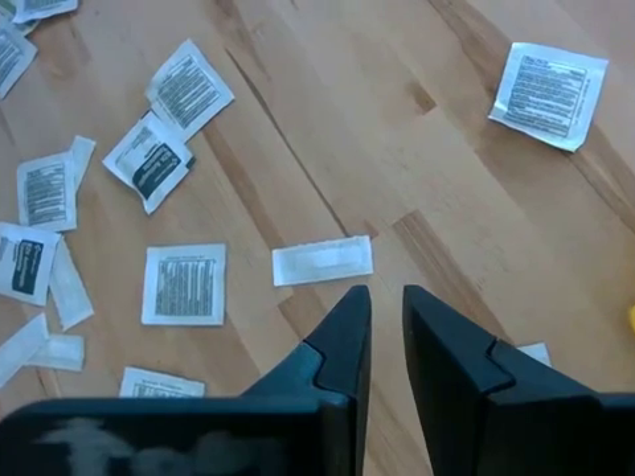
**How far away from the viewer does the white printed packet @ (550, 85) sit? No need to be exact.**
24 centimetres.

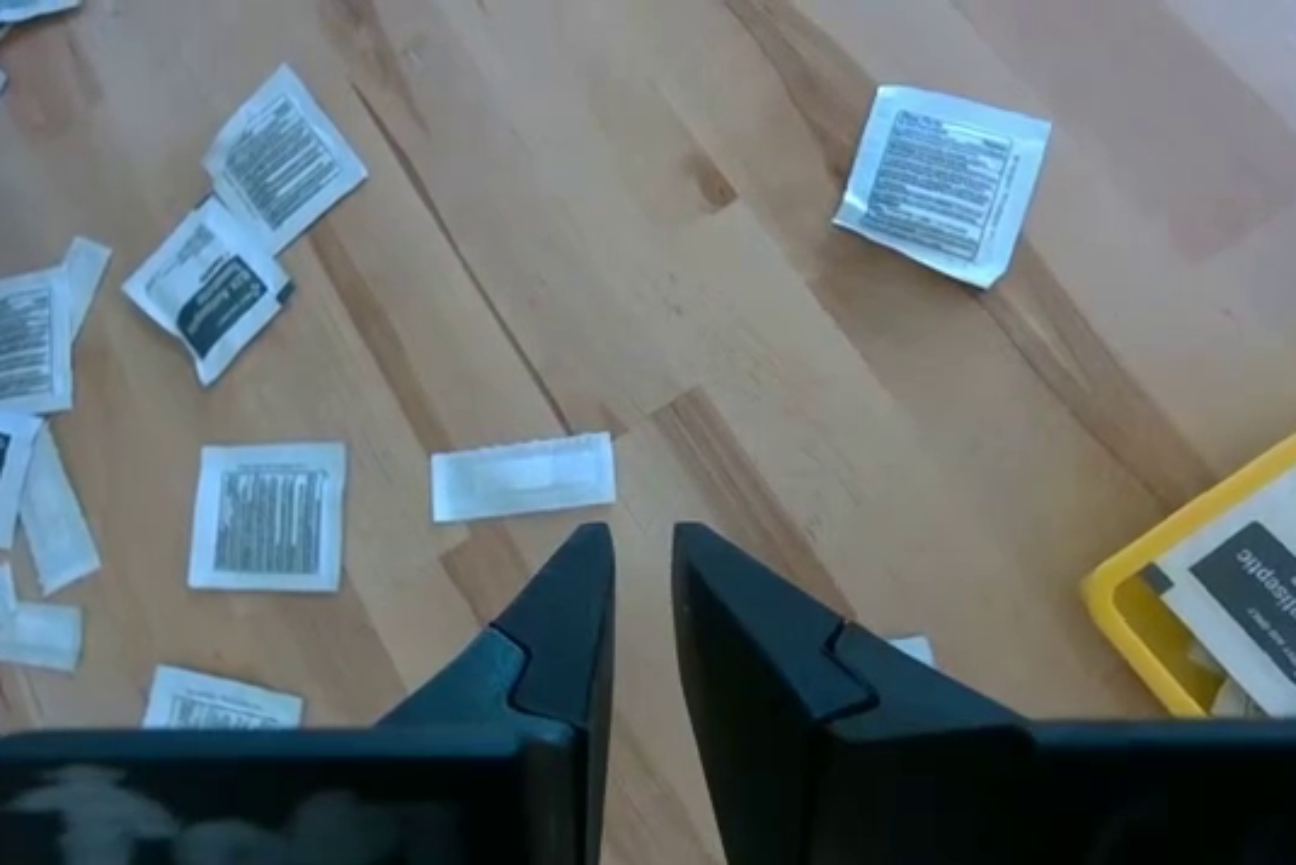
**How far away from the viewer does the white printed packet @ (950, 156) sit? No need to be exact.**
24 centimetres.

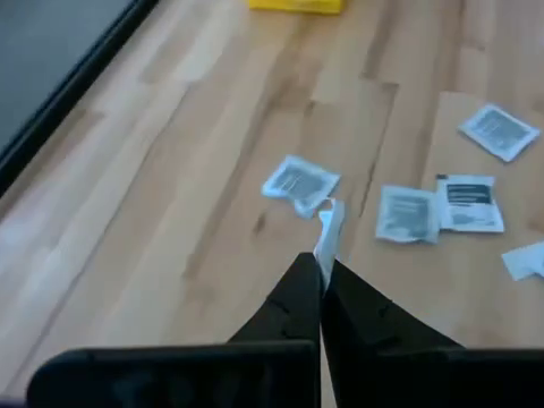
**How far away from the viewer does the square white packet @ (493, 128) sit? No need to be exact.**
35 centimetres.

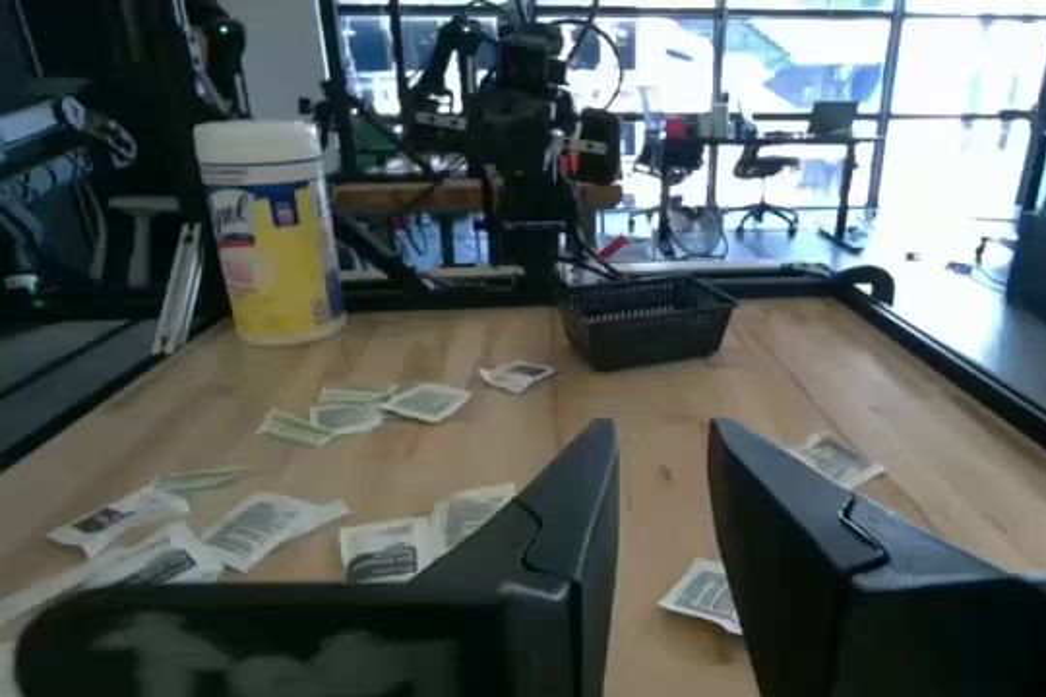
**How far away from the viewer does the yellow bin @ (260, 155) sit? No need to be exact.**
57 centimetres.

